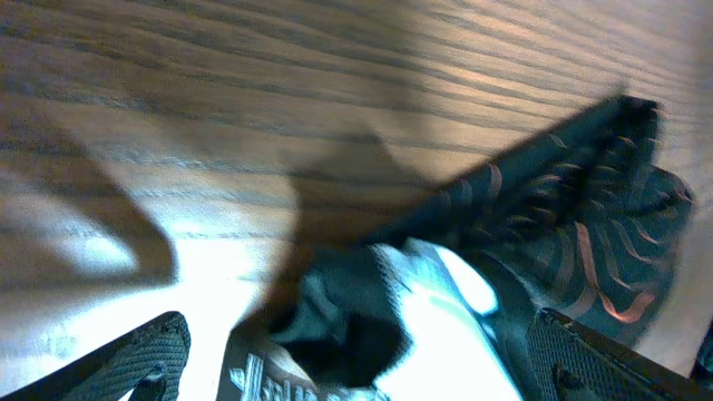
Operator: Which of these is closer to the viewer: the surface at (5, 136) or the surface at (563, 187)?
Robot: The surface at (5, 136)
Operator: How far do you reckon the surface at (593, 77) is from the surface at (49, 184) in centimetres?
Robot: 22.7 centimeters
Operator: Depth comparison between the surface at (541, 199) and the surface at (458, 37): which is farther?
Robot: The surface at (541, 199)
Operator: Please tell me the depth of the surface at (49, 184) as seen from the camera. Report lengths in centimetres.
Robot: 8.5 centimeters
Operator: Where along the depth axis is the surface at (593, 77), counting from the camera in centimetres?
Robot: 18.5 centimeters
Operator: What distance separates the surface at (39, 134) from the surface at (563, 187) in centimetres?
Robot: 20.2 centimeters
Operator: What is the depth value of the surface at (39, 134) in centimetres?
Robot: 8.2 centimeters
